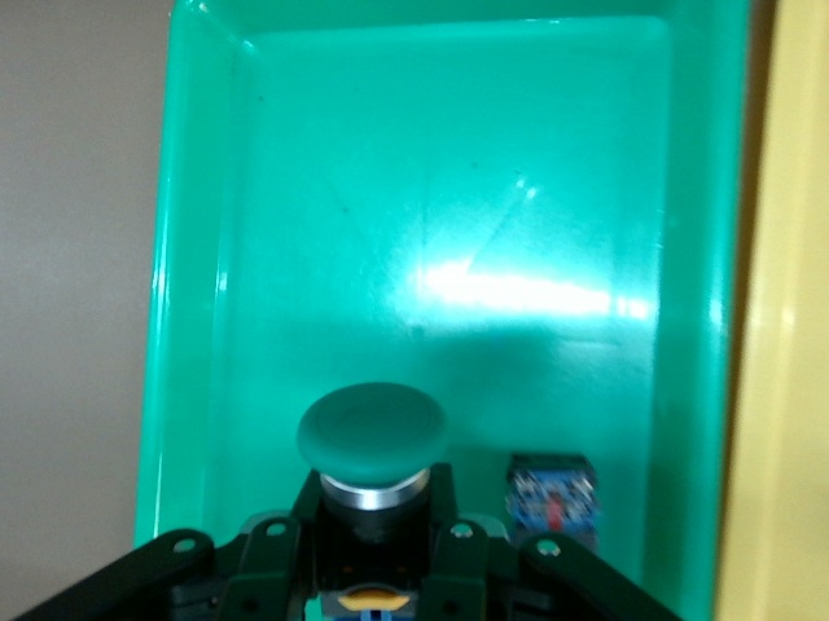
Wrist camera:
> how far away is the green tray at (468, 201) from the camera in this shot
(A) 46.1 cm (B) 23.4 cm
B
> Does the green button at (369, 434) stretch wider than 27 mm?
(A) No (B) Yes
B
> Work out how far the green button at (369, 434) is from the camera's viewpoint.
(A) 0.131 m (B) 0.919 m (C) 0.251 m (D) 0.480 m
A
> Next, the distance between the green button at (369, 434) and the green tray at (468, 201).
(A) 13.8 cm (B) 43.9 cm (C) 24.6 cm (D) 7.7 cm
A
